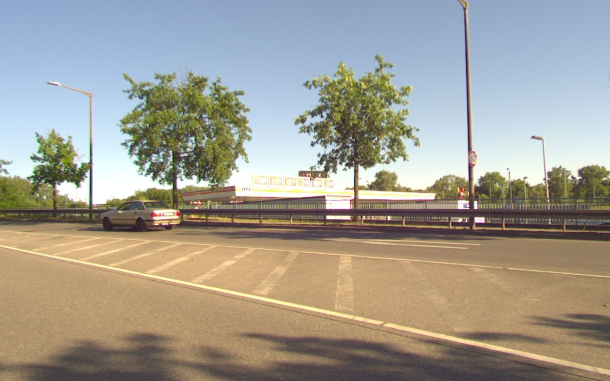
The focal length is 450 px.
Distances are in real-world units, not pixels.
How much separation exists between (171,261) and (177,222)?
929 centimetres

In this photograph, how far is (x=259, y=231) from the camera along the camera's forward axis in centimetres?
2053

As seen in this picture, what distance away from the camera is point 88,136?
105ft

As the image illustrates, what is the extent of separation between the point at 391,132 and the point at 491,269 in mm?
11928

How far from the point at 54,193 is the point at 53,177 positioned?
1.18 metres

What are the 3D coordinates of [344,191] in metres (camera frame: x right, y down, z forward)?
(4.08, 0.11, 46.59)

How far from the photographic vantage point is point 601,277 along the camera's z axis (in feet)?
24.0

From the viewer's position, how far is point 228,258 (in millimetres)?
11345

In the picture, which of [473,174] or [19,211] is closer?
[473,174]

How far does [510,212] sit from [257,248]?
8.64 meters

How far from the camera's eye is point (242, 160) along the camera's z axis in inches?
1179

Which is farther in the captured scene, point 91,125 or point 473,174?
point 91,125

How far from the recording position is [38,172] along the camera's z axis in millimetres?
35215

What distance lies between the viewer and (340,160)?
2121 cm

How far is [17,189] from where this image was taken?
47.5 m

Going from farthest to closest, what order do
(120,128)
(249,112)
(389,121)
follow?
(249,112)
(120,128)
(389,121)

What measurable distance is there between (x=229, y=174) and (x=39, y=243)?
11.7 m

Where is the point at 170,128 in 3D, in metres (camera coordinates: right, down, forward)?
(-7.44, -3.34, 26.05)

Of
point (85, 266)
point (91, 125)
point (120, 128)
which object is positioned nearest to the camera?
point (85, 266)

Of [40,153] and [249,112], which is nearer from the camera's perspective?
[249,112]

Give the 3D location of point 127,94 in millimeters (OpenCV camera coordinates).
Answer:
(-10231, -5421, 27417)

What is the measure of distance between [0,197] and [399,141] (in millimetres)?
42791

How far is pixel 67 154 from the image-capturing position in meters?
34.7
